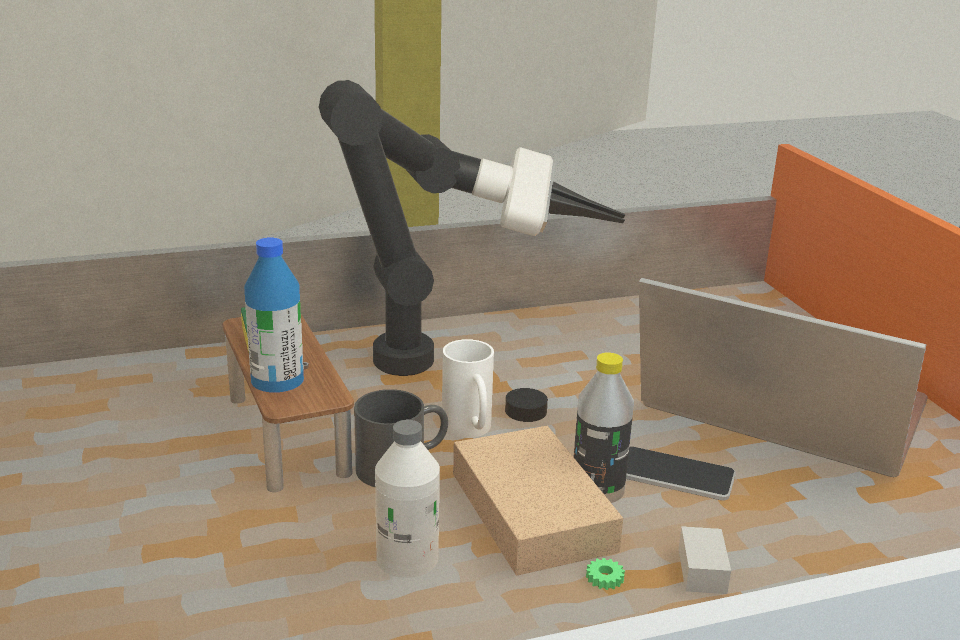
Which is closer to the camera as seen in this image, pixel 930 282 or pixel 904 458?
pixel 904 458

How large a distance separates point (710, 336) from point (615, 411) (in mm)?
206

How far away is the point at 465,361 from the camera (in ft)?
4.663

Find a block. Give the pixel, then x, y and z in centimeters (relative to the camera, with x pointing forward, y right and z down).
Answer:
(704,560), at (113.2, 24.0, 25.7)

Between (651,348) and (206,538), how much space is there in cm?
61.7

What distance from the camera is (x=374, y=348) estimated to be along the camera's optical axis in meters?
1.555

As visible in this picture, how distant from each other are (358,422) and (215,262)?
0.441m

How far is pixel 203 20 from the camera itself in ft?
12.968

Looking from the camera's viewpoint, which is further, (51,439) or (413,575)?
(51,439)

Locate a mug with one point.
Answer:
(467, 387)

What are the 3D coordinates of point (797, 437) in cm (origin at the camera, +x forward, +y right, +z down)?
(138.2, 41.4, 15.3)

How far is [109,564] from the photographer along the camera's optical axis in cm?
114.6

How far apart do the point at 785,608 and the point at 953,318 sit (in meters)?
0.920

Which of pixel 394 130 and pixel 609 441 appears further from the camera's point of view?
pixel 394 130

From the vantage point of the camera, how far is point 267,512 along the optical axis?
1.239 m

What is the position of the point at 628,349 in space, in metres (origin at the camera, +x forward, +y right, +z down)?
(1.646, 0.231, 0.046)

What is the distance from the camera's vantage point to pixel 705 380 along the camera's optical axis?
1400 millimetres

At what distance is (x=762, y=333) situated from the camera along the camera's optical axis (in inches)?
51.30

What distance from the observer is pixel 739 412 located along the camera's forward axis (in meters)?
1.406
